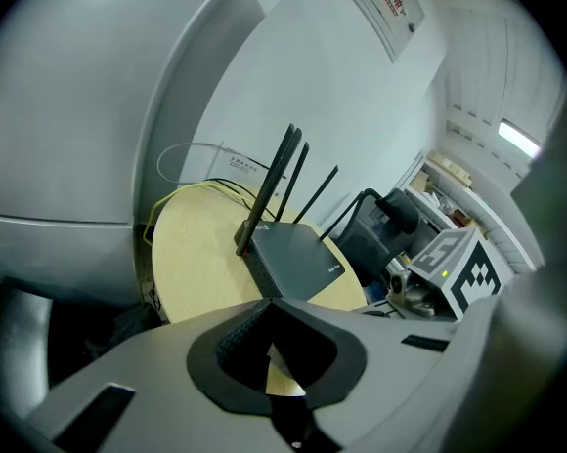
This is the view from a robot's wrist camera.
Query: From the camera, how far is the spot at pixel 343,117? In millimeters, please.
Result: 538mm
Query: From the camera, how far is the spot at pixel 324,177? In millimeters, please.
Result: 739mm
Query: From the camera, how far is the spot at pixel 238,115? In millimeters, please.
Result: 391mm
Query: From the camera, how far is the spot at pixel 250,142? In millimeters, please.
Result: 471mm
Query: From the camera, how far is the spot at pixel 348,285? In millimeters, please.
Result: 413mm
Query: From the camera, how far is the spot at pixel 230,178? In millimeters, please.
Result: 519mm
